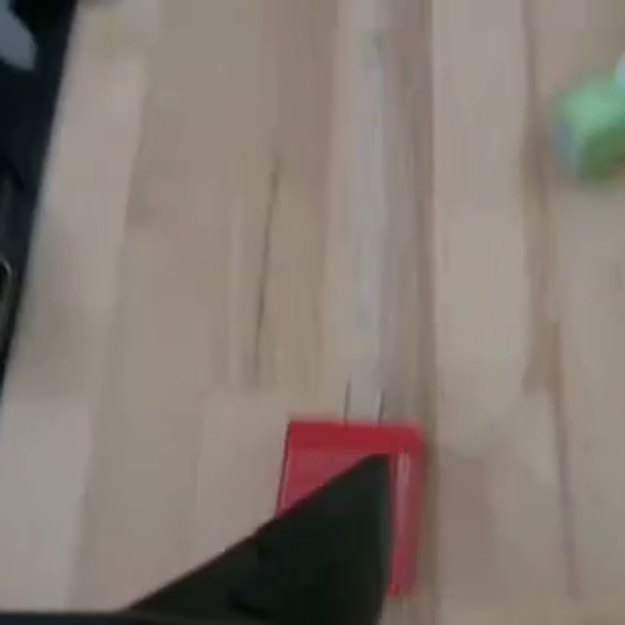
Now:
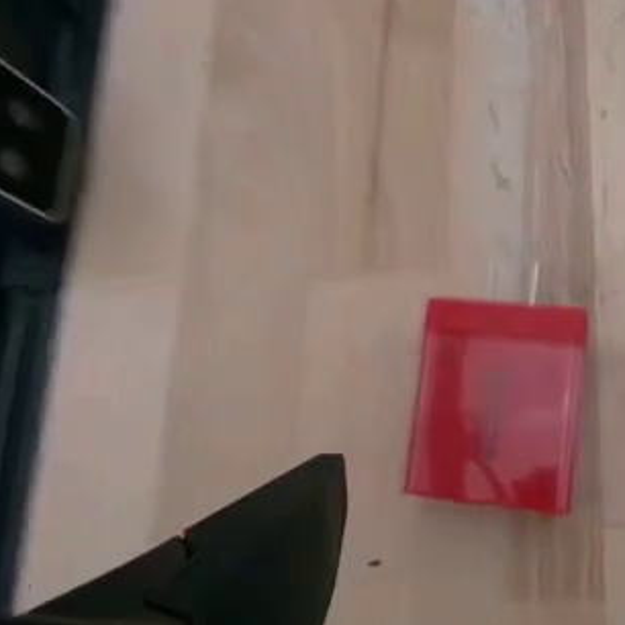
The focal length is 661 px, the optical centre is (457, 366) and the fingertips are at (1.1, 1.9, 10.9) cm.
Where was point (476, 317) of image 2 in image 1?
[331, 437]
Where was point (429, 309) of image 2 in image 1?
[290, 431]
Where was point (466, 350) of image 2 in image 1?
[322, 463]
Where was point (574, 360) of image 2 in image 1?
[412, 468]
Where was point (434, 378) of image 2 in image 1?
[292, 486]
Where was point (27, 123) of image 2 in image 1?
out of view
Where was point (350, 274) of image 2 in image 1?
[237, 392]
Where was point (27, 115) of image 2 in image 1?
out of view
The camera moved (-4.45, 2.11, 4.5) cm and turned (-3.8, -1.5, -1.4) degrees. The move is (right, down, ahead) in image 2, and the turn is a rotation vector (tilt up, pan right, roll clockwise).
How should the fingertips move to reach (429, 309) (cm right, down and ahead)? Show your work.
Match in image 1: (290, 431)
Lens distortion: small
With the camera's turn undone = (290, 431) rotated by (3.8, 1.5, 1.4) degrees = (308, 383)
Parallax in x = 308 − 429 = -121 px
Pixels from centre = 308 − 457 = -149 px
Depth = (focal length × move right − pixels from centre × move ahead) ÷ parallax = (661 × (-4.45) − (-149) × 4.5) ÷ (-121) = (-2941.45 − (-670.5)) ÷ (-121) = -2270.95 ÷ (-121) = 18.8 cm
Right of the camera = (x − centre x) × depth ÷ focal length = (429 − 457) × 18.8 ÷ 661 = -0.8 cm
Down from the camera = (y − centre y) × depth ÷ focal length = (309 − 366) × 18.8 ÷ 661 = -1.6 cm
Offset = (right, down, depth) − fingertips = (-0.8, -1.6, 18.8) − (1.1, 1.9, 10.9) = (-1.9, -3.5, 7.9) cm
If I closed now, would that point be between the fingertips? no
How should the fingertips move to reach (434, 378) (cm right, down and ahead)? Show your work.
Match in image 1: (292, 486)
Lens distortion: small
With the camera's turn undone = (292, 486) rotated by (3.8, 1.5, 1.4) degrees = (309, 437)
Parallax in x = 309 − 434 = -125 px
Pixels from centre = 309 − 457 = -148 px
Depth = (focal length × move right − pixels from centre × move ahead) ÷ parallax = (661 × (-4.45) − (-148) × 4.5) ÷ (-125) = (-2941.45 − (-666)) ÷ (-125) = -2275.45 ÷ (-125) = 18.2 cm
Right of the camera = (x − centre x) × depth ÷ focal length = (434 − 457) × 18.2 ÷ 661 = -0.6 cm
Down from the camera = (y − centre y) × depth ÷ focal length = (378 − 366) × 18.2 ÷ 661 = 0.3 cm
Offset = (right, down, depth) − fingertips = (-0.6, 0.3, 18.2) − (1.1, 1.9, 10.9) = (-1.7, -1.6, 7.3) cm
If I closed now, would that point be between the fingertips? no
